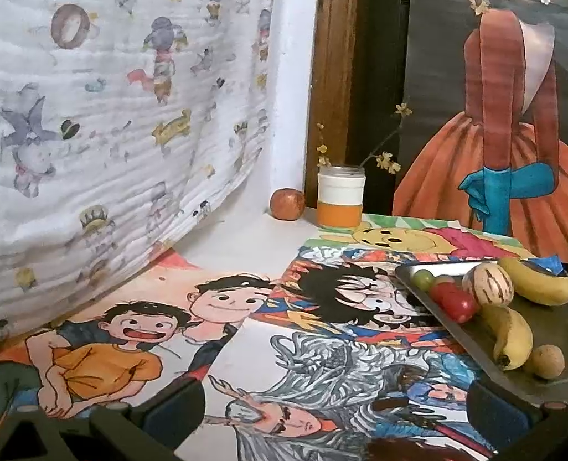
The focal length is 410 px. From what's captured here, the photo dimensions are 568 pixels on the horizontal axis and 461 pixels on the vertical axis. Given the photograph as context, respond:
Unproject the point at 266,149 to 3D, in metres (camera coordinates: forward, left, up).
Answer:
(0.774, 0.035, 0.155)

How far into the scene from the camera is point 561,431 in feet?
0.21

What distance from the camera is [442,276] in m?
0.44

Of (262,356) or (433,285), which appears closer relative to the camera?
(262,356)

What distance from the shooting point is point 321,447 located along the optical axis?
0.617 feet

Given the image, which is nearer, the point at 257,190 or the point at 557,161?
the point at 257,190

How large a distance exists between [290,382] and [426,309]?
7.73 inches

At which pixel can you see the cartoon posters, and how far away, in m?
[277,358], 0.273 m

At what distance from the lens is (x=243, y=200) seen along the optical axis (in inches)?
27.30

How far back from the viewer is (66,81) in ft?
0.83

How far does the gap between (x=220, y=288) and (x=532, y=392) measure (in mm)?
308

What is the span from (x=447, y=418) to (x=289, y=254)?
365mm

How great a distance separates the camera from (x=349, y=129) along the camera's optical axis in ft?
2.60

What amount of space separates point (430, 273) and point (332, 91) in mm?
463

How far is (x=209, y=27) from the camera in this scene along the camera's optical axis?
0.42m

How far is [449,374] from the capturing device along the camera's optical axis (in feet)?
0.84

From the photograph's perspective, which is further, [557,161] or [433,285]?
[557,161]

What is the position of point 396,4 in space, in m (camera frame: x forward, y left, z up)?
(0.885, -0.255, 0.570)
